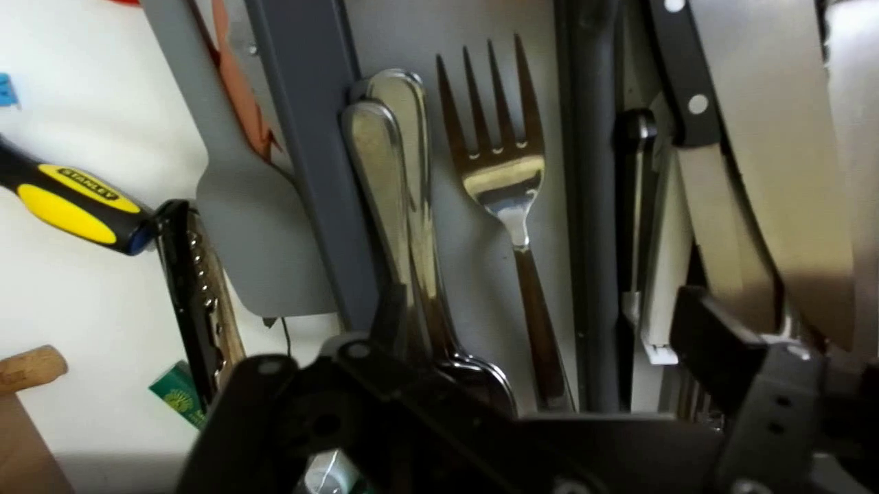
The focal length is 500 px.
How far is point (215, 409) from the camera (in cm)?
9.5
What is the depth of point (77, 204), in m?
0.239
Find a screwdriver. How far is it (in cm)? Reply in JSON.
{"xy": [65, 196], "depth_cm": 23.8}
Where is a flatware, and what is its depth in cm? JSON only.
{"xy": [395, 88], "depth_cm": 21.0}
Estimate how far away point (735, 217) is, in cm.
21.1
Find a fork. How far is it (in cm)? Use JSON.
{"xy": [498, 170], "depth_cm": 22.4}
